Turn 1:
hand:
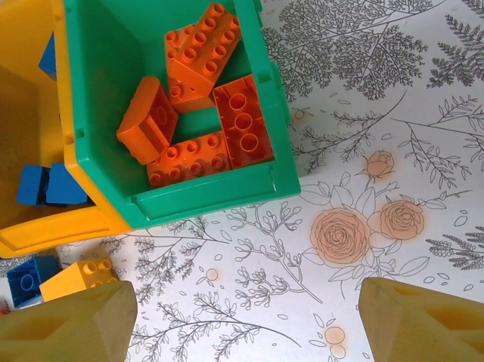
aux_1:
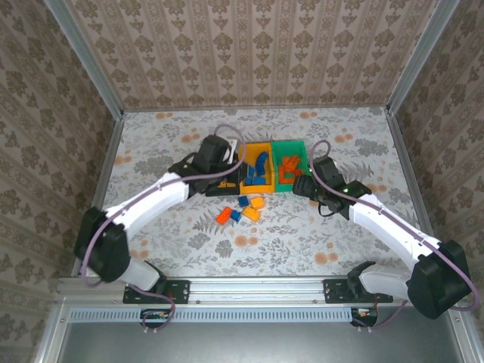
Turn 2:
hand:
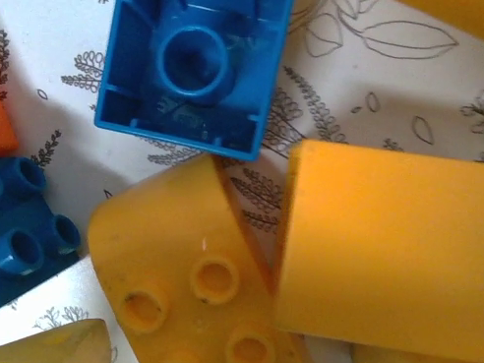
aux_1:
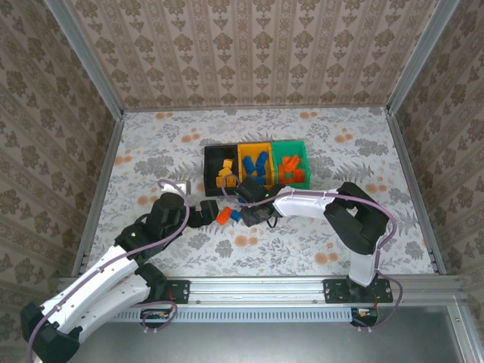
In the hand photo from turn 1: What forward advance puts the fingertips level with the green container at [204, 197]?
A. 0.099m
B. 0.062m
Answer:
A
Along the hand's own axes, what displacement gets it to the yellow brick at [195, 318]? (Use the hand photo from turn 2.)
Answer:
0.008m left, 0.015m up, 0.010m back
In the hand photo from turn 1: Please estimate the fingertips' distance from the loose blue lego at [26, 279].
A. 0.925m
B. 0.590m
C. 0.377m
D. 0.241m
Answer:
D
